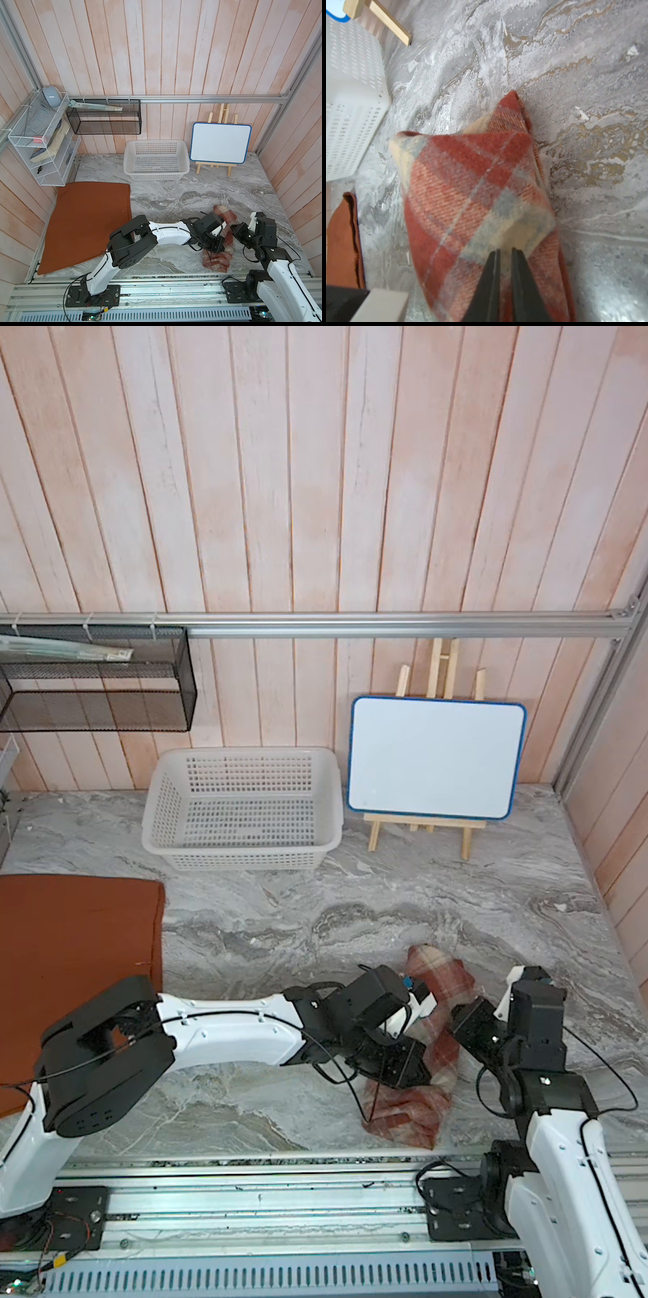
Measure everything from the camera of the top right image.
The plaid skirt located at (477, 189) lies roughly 0.041 m from the fingertips.
